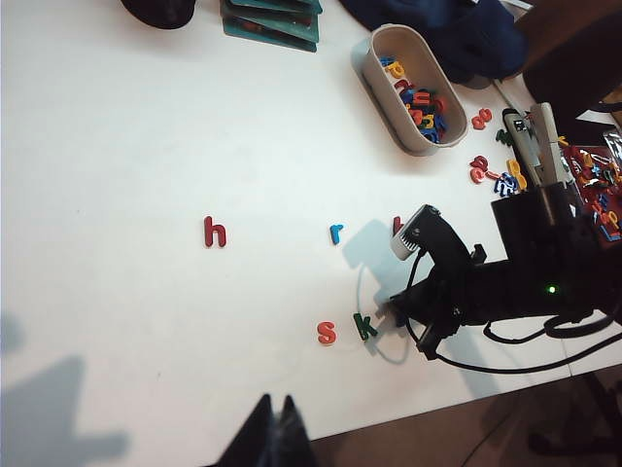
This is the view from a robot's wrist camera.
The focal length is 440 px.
### What's the depth to the spot at pixel (x=36, y=342)? No need to be exact. Tell me briefly.
Maybe 36 centimeters.

### What's the depth to the spot at pixel (x=124, y=401)? No need to be exact. Tell me briefly.
Maybe 38 centimeters.

### What's the depth to the spot at pixel (x=583, y=149)? No need to be exact. Tell me briefly.
Maybe 83 centimeters.

### What's the depth to the spot at pixel (x=67, y=439)? No need to be exact. Tell me briefly.
Maybe 35 centimeters.

### What's the depth to the spot at pixel (x=333, y=331)? No need to be exact. Tell me briefly.
Maybe 49 centimeters.

### What's the depth to the spot at pixel (x=388, y=447)? No need to be exact. Tell me briefly.
Maybe 125 centimeters.

### Q: distance between the spot at pixel (x=388, y=447) and the spot at pixel (x=124, y=401)? No need to be exact. Tell me briefly.
Somewhere around 105 centimeters.

### Can you tell how far the spot at pixel (x=363, y=444) is from the camera? No need to be exact. Tell me briefly.
122 centimeters from the camera.

